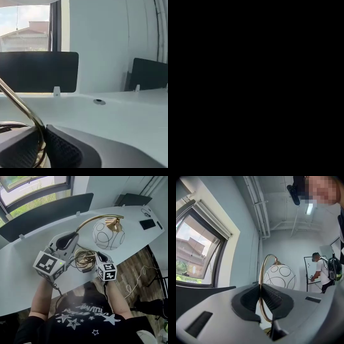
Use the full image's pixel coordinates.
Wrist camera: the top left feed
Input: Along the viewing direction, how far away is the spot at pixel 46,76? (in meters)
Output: 0.476 m
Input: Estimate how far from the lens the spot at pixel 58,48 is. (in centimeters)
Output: 75.1 cm
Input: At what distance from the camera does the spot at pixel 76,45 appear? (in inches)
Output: 22.5 in
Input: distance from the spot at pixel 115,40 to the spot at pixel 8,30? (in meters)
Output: 0.900 m
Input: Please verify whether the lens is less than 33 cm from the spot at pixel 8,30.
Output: no
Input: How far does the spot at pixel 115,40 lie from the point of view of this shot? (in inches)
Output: 27.8 in
